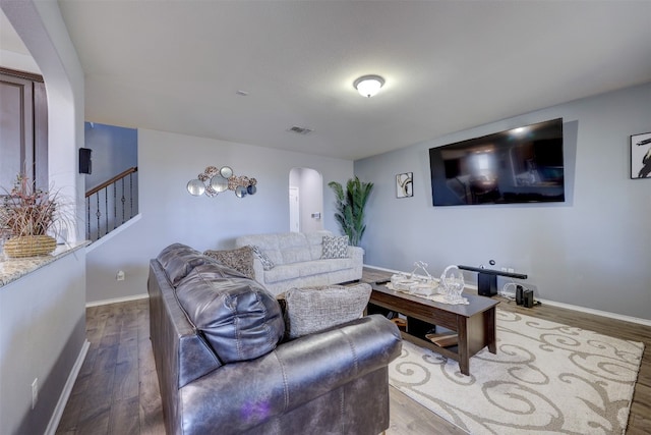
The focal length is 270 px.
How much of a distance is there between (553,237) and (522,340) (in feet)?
5.78

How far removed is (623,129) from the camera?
3.04 metres

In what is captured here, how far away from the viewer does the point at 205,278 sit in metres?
1.27

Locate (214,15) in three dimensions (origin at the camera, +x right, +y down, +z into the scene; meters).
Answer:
(-0.77, -1.39, 1.89)

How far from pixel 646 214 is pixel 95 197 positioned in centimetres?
726

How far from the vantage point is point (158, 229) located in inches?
165

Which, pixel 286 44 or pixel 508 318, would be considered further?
pixel 508 318

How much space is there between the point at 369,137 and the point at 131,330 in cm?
422

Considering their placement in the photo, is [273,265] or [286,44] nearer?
[286,44]

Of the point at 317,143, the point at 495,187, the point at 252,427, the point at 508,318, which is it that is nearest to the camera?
the point at 252,427

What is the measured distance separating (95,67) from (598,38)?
4.26 metres

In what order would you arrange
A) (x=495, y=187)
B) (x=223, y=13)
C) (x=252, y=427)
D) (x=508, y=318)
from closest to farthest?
1. (x=252, y=427)
2. (x=223, y=13)
3. (x=508, y=318)
4. (x=495, y=187)

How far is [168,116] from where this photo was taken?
11.9 feet

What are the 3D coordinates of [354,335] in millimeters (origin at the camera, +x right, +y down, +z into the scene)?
(132, 538, 1243)

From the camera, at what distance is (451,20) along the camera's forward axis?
1.95m

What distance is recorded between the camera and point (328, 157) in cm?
620

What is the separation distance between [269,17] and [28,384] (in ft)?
8.02

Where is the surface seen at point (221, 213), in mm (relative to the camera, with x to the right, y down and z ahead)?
(-1825, -71, 4773)

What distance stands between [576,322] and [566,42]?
277 centimetres

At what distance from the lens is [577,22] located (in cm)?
199

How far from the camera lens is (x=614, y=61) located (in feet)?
8.20

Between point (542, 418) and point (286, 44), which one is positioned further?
point (286, 44)

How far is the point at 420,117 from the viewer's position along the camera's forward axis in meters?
3.80
